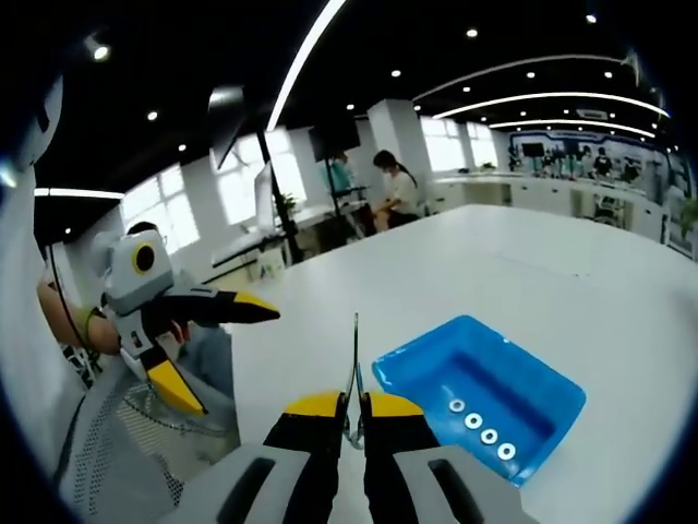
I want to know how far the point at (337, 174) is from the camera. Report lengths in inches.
69.1 in, roughly.
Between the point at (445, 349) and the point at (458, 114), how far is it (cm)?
I'd say 625.2 cm.
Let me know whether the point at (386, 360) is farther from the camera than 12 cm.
yes
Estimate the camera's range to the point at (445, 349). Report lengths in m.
It's 0.231 m away.
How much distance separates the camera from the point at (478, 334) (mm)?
Roughly 209 mm from the viewpoint.
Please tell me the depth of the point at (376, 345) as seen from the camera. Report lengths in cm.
Around 30.5 cm.
